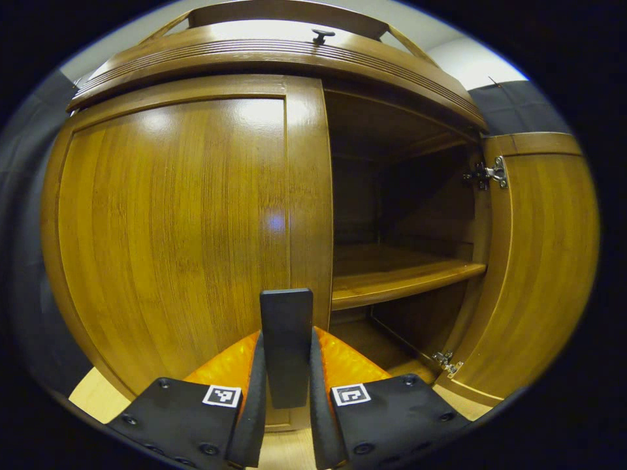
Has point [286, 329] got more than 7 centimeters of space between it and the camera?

Yes.

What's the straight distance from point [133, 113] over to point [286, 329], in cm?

Roughly 22.3 centimeters.

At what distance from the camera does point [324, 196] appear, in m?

Close to 0.154 meters.

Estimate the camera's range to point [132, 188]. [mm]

Maybe 106 millimeters.

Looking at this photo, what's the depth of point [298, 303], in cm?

Maybe 12.2 centimeters.

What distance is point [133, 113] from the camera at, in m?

0.092 meters, roughly.

